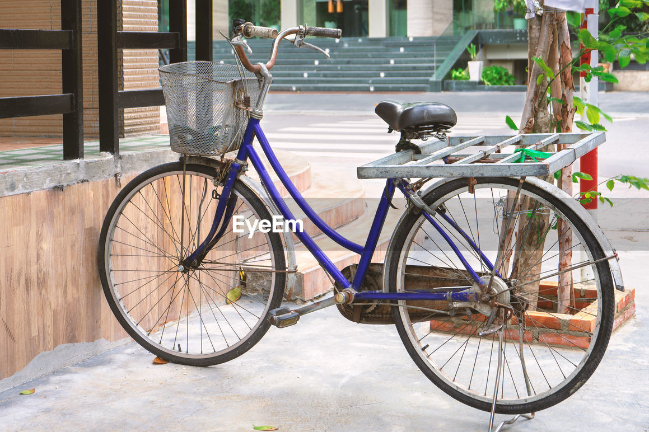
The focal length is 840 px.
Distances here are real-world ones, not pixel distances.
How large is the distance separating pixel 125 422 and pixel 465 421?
1274mm

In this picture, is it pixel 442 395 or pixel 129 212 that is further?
pixel 129 212

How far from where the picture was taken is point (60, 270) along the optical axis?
3664 mm

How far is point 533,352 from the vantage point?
3.91 m

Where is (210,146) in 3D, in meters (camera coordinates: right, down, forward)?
(-0.48, -0.29, 3.51)

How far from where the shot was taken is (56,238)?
363cm

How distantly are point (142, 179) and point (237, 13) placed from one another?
3331cm

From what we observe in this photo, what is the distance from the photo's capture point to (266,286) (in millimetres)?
4531

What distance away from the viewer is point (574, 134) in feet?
11.5

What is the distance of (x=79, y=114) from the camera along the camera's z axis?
12.4 feet

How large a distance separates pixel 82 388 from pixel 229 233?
1191 mm

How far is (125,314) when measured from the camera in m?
3.86

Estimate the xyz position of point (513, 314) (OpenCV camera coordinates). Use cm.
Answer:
(70, 37, 311)

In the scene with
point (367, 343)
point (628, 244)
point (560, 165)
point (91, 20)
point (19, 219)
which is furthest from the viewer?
point (628, 244)

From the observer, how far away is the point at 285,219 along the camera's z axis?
140 inches

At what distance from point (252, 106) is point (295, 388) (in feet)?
3.94

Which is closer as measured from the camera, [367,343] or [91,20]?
[367,343]

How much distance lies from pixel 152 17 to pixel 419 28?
2694 cm

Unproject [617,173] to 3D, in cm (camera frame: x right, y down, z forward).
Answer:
(321, -46, 919)

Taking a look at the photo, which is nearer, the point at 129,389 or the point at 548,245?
the point at 129,389

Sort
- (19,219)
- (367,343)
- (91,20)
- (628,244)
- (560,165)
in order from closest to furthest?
1. (560,165)
2. (19,219)
3. (367,343)
4. (91,20)
5. (628,244)

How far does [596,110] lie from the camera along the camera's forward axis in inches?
156

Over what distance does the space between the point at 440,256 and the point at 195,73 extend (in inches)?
117
